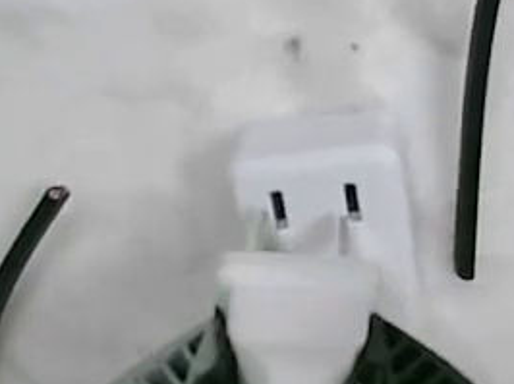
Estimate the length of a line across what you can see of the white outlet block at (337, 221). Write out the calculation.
Physical size ≈ 2.7 cm
Opposite edges: (273, 230), (411, 212)
Size in the image = √((411 - 273)² + (230 - 212)²) = 139 px
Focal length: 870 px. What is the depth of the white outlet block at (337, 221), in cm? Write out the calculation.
Distance = focal length × physical size / size in the image = 870 × 2.7 / 139 = 16.9 cm
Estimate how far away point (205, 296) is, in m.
0.184
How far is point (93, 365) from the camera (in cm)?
19.1
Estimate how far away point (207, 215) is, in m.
0.177
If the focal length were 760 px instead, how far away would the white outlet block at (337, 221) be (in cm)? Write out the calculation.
Distance = focal length × physical size / size in the image = 760 × 2.7 / 139 = 14.8 cm
